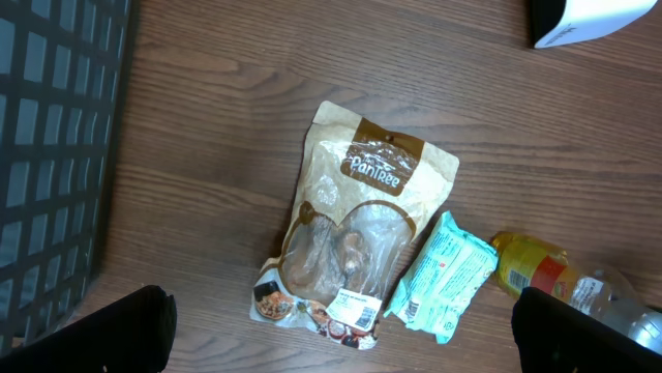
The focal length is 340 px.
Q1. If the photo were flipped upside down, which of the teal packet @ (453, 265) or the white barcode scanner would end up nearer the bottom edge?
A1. The white barcode scanner.

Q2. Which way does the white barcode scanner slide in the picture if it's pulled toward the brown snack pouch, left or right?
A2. Left.

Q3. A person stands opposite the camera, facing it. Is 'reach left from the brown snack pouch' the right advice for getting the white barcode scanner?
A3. Yes.

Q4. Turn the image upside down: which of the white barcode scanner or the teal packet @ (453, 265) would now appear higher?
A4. The teal packet.

